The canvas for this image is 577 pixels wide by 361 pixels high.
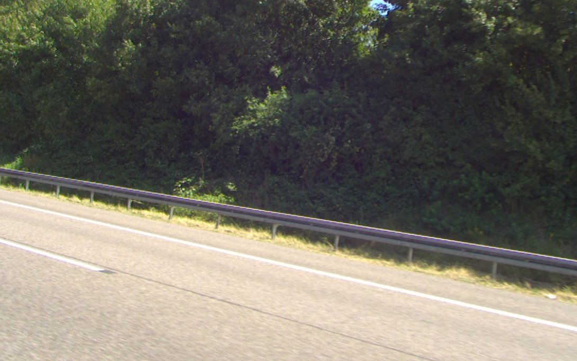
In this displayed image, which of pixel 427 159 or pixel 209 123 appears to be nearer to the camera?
pixel 427 159

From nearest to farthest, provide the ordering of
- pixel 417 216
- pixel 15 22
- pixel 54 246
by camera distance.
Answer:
pixel 54 246 < pixel 417 216 < pixel 15 22

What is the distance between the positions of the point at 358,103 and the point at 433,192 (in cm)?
465

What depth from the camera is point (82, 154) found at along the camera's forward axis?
26.1m

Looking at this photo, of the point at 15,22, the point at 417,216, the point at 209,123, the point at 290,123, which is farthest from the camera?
the point at 15,22

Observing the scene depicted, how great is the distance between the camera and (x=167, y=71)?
22.8 metres

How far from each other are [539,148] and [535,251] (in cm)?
289

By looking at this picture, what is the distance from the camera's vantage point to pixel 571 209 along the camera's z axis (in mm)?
14625

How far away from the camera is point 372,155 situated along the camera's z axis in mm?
18945

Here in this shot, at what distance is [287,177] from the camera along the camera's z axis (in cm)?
1951

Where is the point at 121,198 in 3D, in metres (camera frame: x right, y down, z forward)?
(-6.52, 0.67, 20.29)

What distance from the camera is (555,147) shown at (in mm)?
14791

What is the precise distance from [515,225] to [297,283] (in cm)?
864

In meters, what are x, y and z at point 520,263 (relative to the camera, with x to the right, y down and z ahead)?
(5.05, 1.75, 11.46)

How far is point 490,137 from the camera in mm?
16775

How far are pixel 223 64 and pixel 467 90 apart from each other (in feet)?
33.2

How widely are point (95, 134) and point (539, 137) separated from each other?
67.8 feet

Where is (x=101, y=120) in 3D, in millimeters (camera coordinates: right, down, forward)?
(-9677, -2972, 26929)

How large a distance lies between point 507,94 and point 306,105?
7112 mm

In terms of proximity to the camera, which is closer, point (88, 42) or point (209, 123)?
point (209, 123)

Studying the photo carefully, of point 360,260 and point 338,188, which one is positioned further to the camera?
point 338,188

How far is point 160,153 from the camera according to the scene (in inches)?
934

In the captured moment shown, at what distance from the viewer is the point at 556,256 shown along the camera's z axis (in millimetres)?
13477
